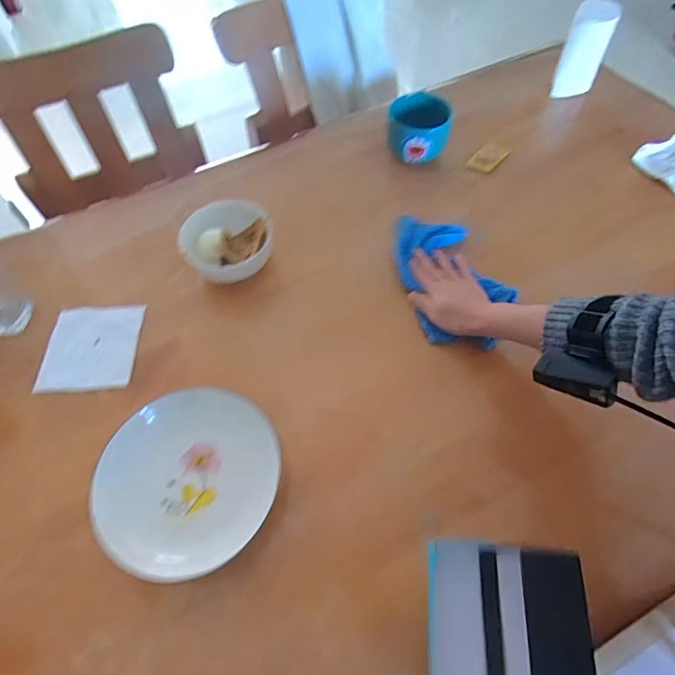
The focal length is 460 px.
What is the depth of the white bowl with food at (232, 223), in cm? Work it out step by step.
Edges: (177, 241), (273, 241)
Actual size ≈ 14.0 cm
Apparent size = 273 - 177 = 96 px
Distance from the camera = focal length * actual size / apparent size = 460 * 14.0 / 96 = 67.1 cm
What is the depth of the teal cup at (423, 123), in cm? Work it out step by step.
Edges: (420, 91), (420, 164)
Actual size ≈ 12.5 cm
Apparent size = 164 - 91 = 73 px
Distance from the camera = focal length * actual size / apparent size = 460 * 12.5 / 73 = 78.8 cm
